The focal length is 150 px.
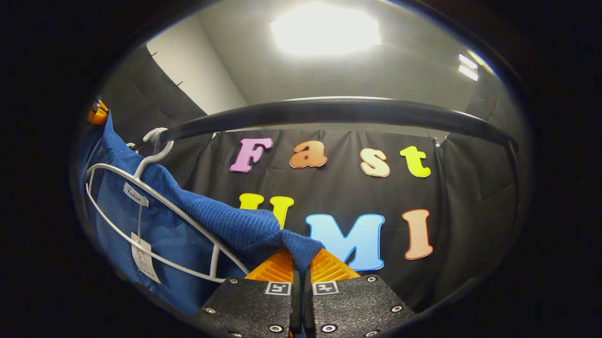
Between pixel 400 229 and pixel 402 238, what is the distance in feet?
0.148

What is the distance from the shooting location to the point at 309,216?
64.1 cm

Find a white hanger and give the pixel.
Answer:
(141, 225)

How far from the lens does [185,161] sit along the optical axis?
0.866 meters

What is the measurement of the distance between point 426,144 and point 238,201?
4.284ft

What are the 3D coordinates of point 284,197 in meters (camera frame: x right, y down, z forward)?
(-0.087, 0.146, 0.752)

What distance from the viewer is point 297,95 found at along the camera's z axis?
1949 millimetres

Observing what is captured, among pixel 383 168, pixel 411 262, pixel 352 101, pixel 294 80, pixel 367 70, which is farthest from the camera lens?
pixel 294 80

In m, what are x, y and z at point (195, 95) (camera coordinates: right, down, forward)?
(-1.285, -1.065, 1.236)

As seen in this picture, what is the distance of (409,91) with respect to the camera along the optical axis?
135.5cm

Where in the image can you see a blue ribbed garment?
[225, 225]

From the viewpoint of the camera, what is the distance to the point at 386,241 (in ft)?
1.561

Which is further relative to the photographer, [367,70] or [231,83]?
[231,83]

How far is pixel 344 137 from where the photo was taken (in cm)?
96.3

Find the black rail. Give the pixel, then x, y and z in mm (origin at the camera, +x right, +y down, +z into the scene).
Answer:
(338, 112), at (21, -38, 77)

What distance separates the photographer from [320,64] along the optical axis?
1.383m

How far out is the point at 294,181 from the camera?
2.620ft

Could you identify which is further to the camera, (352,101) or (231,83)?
(231,83)

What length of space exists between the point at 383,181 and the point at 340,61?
5.482 ft

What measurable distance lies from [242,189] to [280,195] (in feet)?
0.827
